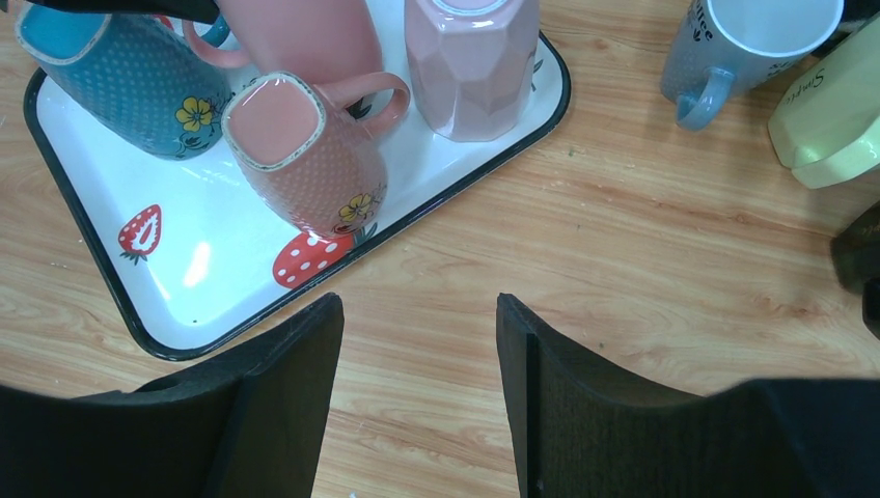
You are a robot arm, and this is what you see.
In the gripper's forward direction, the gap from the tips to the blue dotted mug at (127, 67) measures 0.16 m.
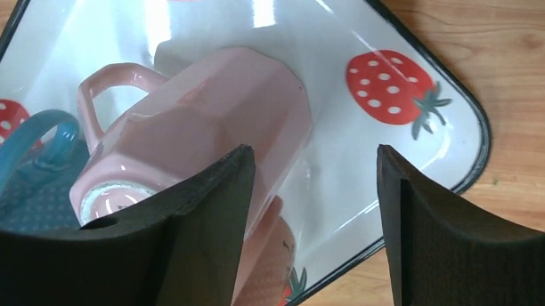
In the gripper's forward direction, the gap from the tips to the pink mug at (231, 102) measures 0.03 m.
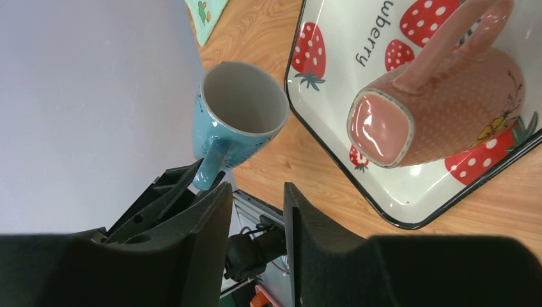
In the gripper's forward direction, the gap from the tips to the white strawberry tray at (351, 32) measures 0.21 m.
